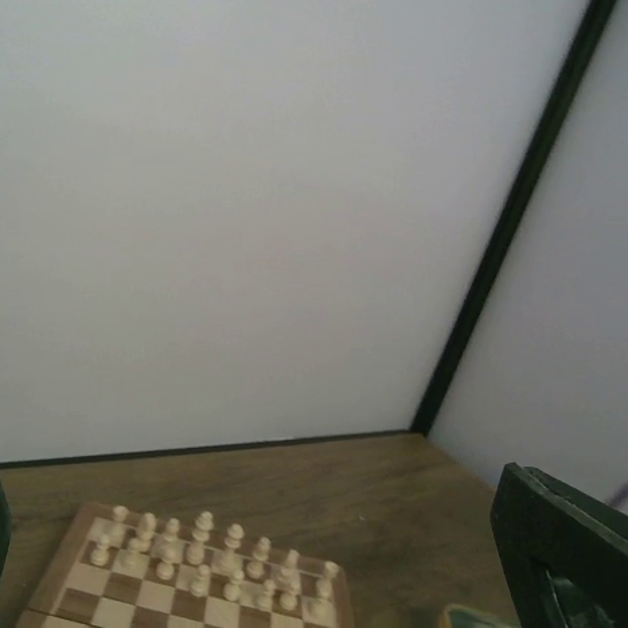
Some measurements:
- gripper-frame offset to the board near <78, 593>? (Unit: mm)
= left 146, down 339, forward 233
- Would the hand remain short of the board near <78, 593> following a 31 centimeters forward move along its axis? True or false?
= False.
